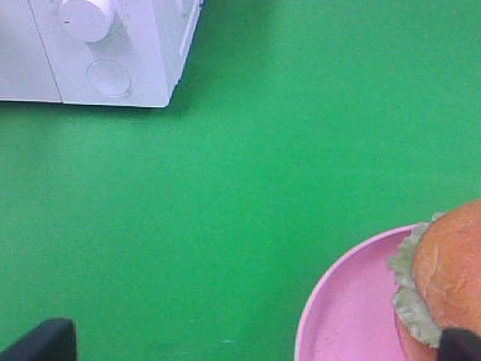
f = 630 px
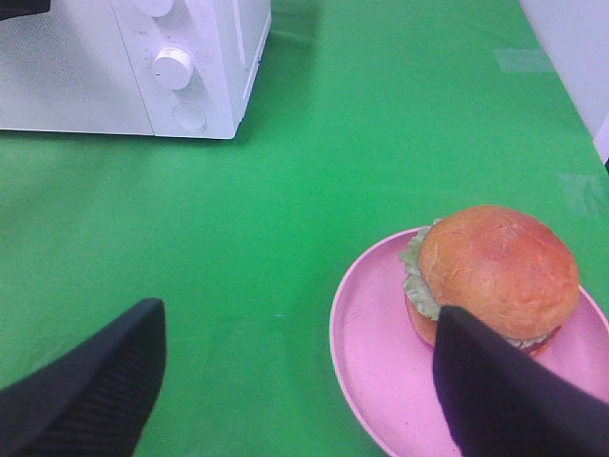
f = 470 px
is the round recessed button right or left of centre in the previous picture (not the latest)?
left
